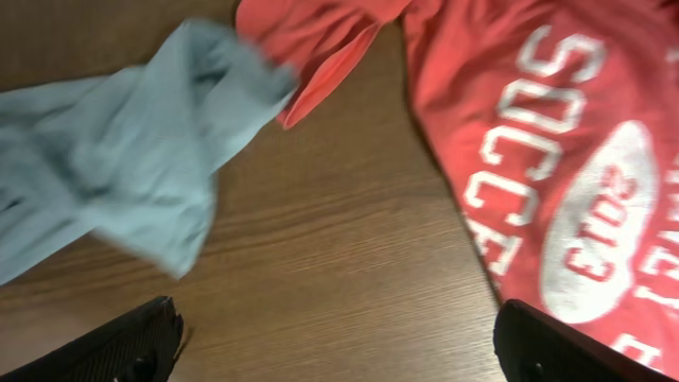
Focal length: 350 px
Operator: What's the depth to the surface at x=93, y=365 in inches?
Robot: 2.5 inches
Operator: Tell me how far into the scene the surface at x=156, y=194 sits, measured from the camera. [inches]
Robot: 11.3 inches
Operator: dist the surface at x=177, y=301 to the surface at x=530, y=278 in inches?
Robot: 11.0 inches
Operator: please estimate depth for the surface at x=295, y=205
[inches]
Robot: 11.1 inches
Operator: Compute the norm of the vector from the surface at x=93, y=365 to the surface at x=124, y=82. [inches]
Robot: 11.3 inches
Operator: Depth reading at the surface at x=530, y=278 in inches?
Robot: 9.8 inches
